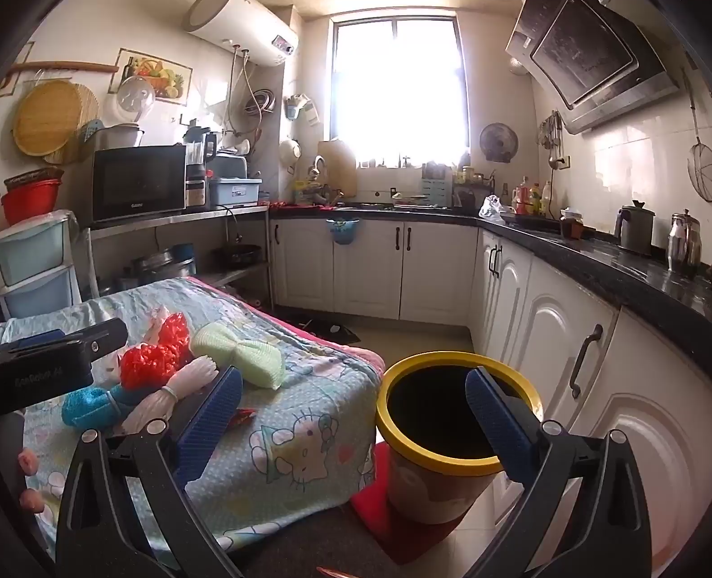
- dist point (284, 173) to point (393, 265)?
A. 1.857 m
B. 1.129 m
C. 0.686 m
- B
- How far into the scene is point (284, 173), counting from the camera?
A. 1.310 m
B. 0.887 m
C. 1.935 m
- C
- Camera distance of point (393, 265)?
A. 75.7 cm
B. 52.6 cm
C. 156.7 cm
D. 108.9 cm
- C
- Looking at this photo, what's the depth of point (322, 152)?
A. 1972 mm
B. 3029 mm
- A
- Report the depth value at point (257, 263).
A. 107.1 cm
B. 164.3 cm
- B
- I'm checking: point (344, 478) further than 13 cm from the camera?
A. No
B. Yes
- B
